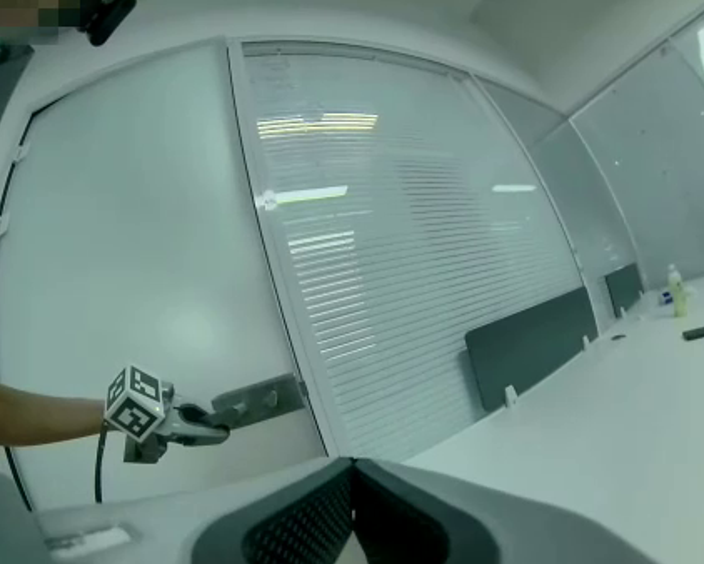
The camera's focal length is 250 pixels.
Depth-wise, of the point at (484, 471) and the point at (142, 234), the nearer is the point at (484, 471).
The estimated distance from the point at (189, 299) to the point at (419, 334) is 56.0 centimeters.
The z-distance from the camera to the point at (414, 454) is 50.7 centimeters.
